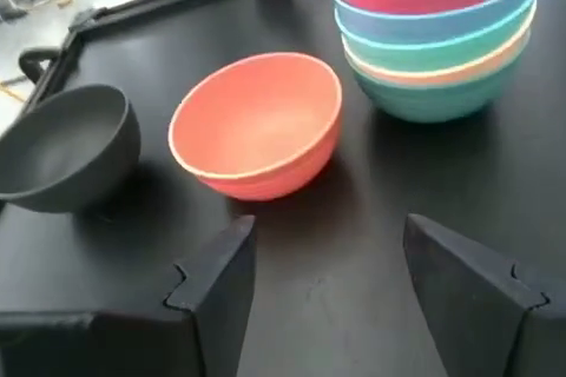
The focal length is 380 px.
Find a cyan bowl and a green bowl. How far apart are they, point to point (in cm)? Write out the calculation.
Cyan bowl: at (377, 27), depth: about 26.5 cm
Green bowl: at (432, 104), depth: about 30.2 cm
Offset in the image plane: about 6.9 cm
Depth offset = 30.2 - 26.5 = 3.7 cm
Distance = sqrt(offset in the image plane^2 + depth offset^2) = sqrt(6.9^2 + 3.7^2) = 7.8 cm
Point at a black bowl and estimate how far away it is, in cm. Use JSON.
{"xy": [63, 157], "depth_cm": 41.4}
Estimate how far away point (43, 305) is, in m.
0.34
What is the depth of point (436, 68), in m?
0.27
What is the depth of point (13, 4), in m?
3.61
